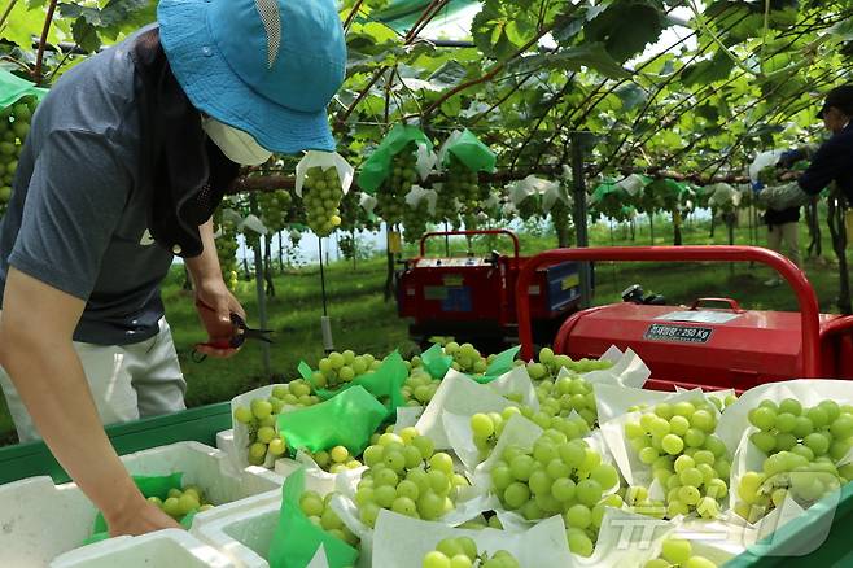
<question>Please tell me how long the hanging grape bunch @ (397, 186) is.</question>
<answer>0.24 meters</answer>
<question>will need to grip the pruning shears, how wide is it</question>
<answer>0.06 meters</answer>
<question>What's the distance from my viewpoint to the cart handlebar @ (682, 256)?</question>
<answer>1.96 meters</answer>
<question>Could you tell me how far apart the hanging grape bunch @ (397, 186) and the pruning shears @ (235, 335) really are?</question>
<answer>1.47 meters</answer>
